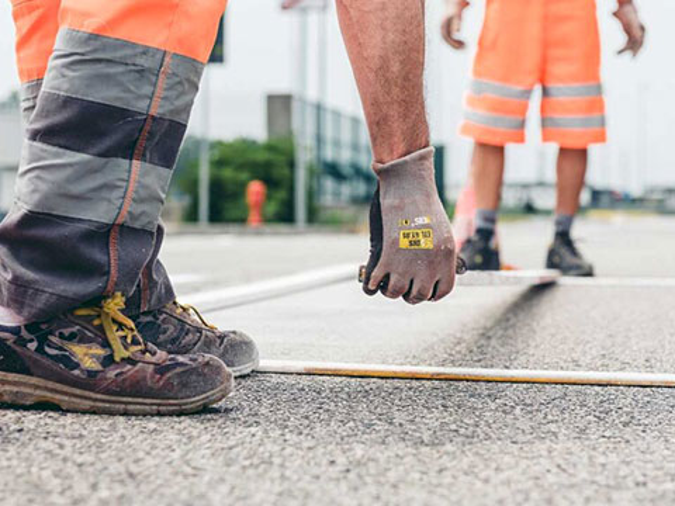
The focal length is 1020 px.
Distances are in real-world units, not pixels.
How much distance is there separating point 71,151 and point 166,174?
0.15 m

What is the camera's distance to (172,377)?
4.79 ft

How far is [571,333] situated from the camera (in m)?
2.52

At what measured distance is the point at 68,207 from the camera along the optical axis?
142 cm

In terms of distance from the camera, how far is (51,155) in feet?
4.70

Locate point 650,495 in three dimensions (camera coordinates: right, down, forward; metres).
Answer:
(0.32, 0.25, 1.03)

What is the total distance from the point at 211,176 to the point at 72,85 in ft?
72.9

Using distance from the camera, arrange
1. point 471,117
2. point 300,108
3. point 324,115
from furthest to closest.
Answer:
point 324,115, point 300,108, point 471,117

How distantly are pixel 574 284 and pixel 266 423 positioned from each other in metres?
2.72

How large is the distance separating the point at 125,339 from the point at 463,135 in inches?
87.3

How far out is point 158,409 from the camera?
1457 millimetres

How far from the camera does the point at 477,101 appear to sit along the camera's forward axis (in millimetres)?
3484

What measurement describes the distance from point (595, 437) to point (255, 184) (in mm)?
20257

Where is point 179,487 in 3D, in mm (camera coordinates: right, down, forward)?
(-162, 240, 1045)

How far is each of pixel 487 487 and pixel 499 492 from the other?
0.9 inches

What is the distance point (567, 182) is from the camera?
3.68 m

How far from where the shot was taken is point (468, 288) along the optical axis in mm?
4040

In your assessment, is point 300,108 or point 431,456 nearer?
point 431,456

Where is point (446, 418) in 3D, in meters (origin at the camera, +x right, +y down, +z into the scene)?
(0.15, 0.23, 1.43)

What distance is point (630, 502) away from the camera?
100 centimetres

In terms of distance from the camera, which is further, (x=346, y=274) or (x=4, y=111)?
(x=4, y=111)

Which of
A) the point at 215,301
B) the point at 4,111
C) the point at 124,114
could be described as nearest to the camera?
the point at 124,114
